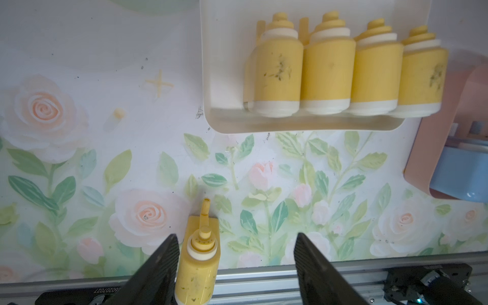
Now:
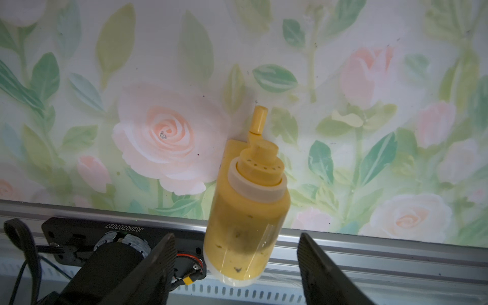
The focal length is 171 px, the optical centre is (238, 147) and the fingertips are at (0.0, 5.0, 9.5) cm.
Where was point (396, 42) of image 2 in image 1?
[272, 159]
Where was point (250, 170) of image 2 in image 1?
[196, 244]
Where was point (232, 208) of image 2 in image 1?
[189, 266]
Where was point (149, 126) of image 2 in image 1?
[136, 213]
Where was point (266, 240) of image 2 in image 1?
[208, 280]
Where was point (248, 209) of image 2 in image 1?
[197, 265]
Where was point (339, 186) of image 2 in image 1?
[261, 235]
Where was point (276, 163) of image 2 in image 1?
[210, 238]
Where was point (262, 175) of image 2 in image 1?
[203, 246]
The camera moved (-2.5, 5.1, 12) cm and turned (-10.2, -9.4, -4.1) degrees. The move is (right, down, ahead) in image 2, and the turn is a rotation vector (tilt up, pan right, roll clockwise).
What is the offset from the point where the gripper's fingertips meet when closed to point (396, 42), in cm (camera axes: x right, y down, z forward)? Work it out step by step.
In image 1: (272, 159)
Lens distortion: small
With the camera's turn undone = (272, 159) rotated by (10.2, 9.4, 4.1) degrees = (303, 132)
Shift in x = 303 − 396 = -93 px
Pixels from centre = 303 − 238 = 65 px
Depth = (focal length × move right − pixels from centre × move ahead) / shift = (171 × (-2.5) − 65 × 12) / (-93) = (-427.5 − 780) / (-93) = -1207.5 / (-93) = 13.0 cm
Right of the camera ≈ 12.0 cm
Down from the camera ≈ -7.5 cm
Offset = (right, down, depth) − fingertips = (12.0, -7.5, 13.0) − (0.0, 5.0, 9.5) = (12.0, -12.5, 3.5) cm
Is that point where the fingertips would close? no
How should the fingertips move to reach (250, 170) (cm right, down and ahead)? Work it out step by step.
In image 1: (196, 244)
Lens distortion: small, but non-square pixels can throw off triangulation
Estimated depth ≈ 8.9 cm
Right of the camera = (x − centre x) × depth / focal length = (250 − 238) × 8.9 / 171 = 0.6 cm
Down from the camera = (y − centre y) × depth / focal length = (170 − 147) × 8.9 / 171 = 1.2 cm
Offset = (right, down, depth) − fingertips = (0.6, 1.2, 8.9) − (0.0, 5.0, 9.5) = (0.6, -3.8, -0.6) cm
Is that point where the fingertips would close? no
